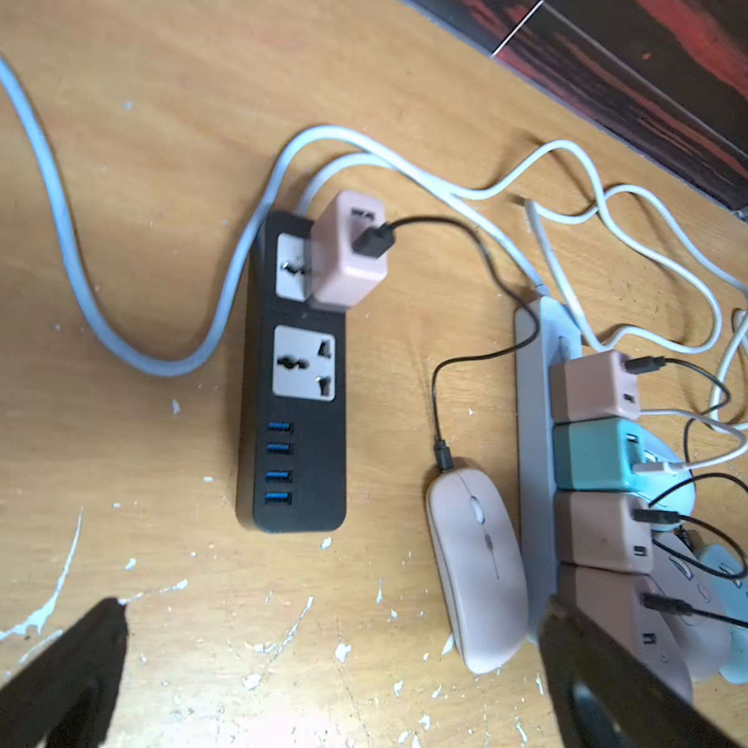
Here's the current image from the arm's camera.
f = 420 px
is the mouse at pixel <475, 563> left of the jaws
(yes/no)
No
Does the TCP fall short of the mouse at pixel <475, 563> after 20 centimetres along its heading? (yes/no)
No
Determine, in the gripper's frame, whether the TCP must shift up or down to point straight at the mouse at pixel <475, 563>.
Down
